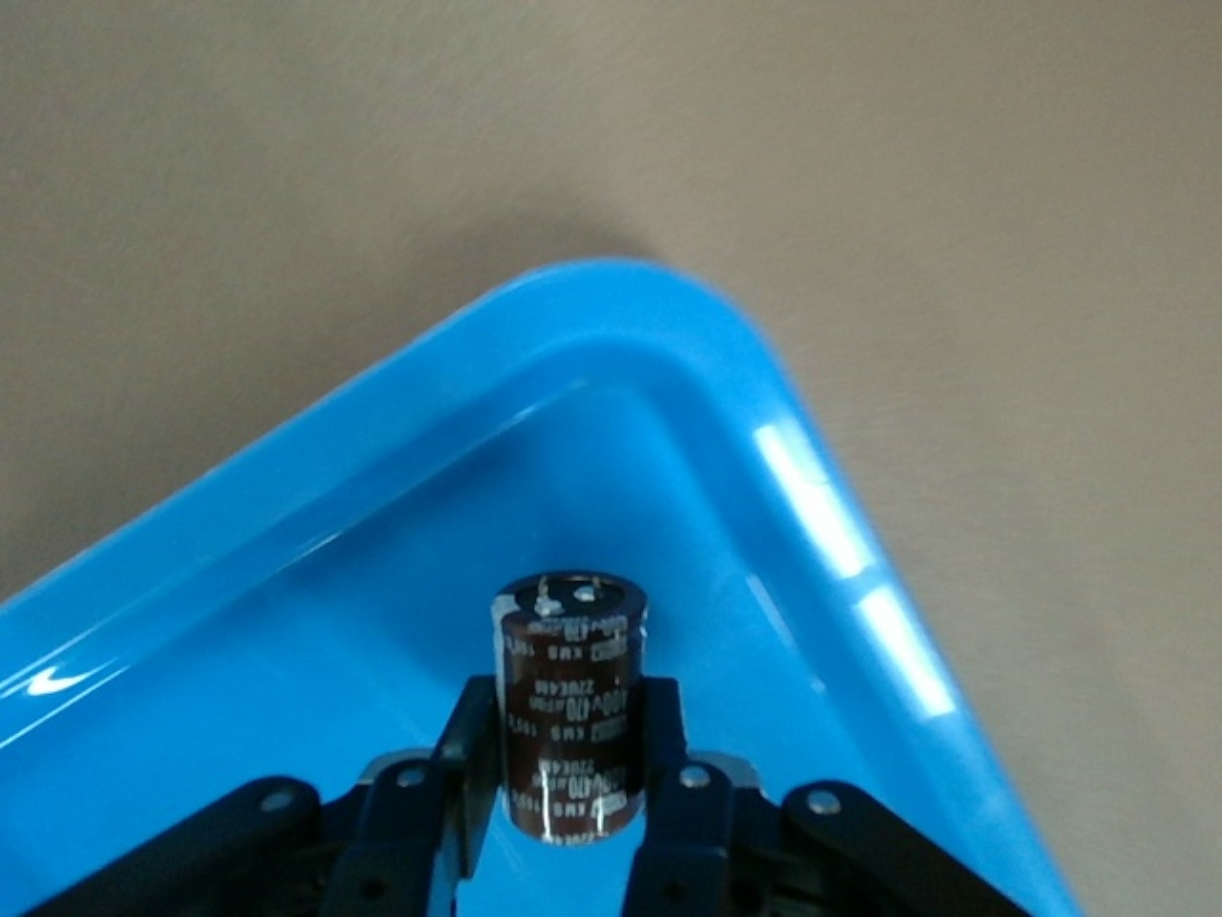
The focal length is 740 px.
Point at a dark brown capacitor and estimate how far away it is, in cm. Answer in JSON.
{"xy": [566, 702], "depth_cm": 13.3}
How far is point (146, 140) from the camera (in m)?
0.149
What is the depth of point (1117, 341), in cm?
16.3
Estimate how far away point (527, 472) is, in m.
0.162
